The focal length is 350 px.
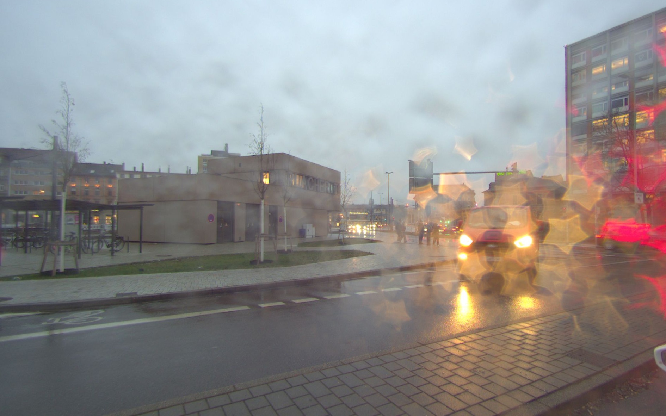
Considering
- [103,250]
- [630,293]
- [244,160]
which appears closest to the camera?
[630,293]

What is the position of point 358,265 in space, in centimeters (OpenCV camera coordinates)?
(80, 175, 1105)

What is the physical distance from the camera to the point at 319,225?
124 feet

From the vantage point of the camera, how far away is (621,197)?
1017 inches

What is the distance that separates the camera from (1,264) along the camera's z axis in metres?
12.7

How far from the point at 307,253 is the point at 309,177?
66.4 feet

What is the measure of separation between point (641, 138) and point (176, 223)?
80.4 ft

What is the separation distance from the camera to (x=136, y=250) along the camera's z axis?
60.1 feet

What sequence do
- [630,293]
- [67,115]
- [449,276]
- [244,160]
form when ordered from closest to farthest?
1. [630,293]
2. [449,276]
3. [67,115]
4. [244,160]

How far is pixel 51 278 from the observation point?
9.71 m

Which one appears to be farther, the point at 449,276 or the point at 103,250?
the point at 103,250

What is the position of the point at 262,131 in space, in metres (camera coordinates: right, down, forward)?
(-2.75, -2.85, 13.54)

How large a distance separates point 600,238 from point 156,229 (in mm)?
30297

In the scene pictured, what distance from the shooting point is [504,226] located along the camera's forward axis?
945 centimetres

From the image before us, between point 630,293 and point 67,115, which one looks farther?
point 67,115

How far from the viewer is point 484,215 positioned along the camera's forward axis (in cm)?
955

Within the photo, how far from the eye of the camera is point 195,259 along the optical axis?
51.2ft

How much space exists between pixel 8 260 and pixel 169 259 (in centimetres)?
585

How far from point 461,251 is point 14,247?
2247cm

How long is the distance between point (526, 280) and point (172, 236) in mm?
21974

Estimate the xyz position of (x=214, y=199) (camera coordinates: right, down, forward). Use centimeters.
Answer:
(-814, -56, 2378)

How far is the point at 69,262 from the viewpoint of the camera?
45.6 ft

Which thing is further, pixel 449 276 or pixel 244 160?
pixel 244 160
